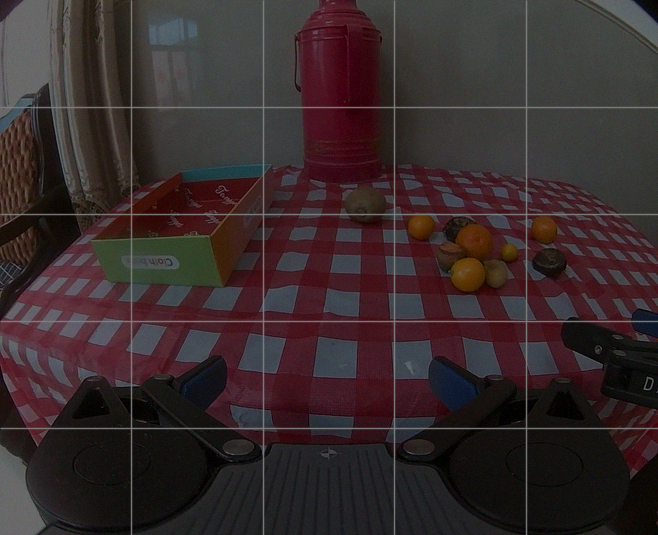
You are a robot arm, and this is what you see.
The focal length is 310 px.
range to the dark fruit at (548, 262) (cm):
27.3
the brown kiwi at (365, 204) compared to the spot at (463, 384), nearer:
spot at (463, 384)
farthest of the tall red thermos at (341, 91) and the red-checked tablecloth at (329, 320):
tall red thermos
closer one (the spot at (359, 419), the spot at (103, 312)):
spot at (359, 419)
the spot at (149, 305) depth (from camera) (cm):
26.6
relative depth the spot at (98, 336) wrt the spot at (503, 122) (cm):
-30.4
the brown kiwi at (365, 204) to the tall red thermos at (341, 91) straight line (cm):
21.5
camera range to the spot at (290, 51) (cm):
49.8
